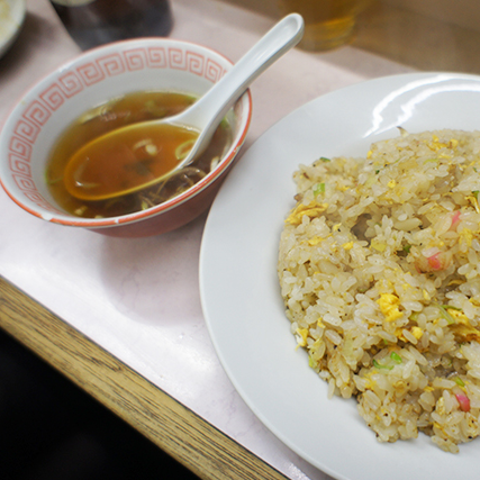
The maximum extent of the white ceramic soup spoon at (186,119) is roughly 14.4 cm.
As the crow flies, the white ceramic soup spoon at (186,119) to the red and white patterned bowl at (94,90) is 5.4 cm.
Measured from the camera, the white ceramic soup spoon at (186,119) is 27.5 cm away.
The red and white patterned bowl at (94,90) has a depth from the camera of 27.9 cm.
